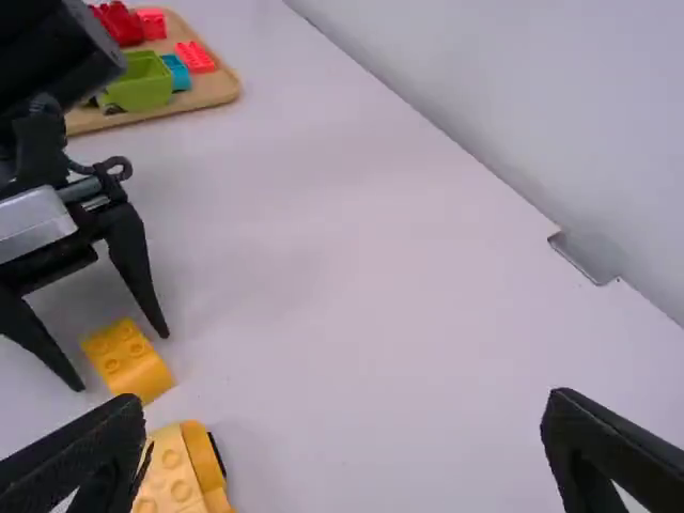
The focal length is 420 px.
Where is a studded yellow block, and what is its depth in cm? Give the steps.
Pixel: (120, 352)
Endpoints: (104, 328), (152, 400)
Apparent size = √((152 − 104)² + (400 − 328)²) = 87 px
True size ≈ 5.6 cm
Depth = focal length × true size ÷ apparent size = 420 × 5.6 ÷ 87 = 27.0 cm
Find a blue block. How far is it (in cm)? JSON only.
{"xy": [184, 74], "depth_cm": 48.0}
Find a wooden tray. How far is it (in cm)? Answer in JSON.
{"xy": [217, 88], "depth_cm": 50.2}
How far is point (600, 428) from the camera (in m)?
0.07
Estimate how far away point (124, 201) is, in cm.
25.6
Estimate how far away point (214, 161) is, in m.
0.42
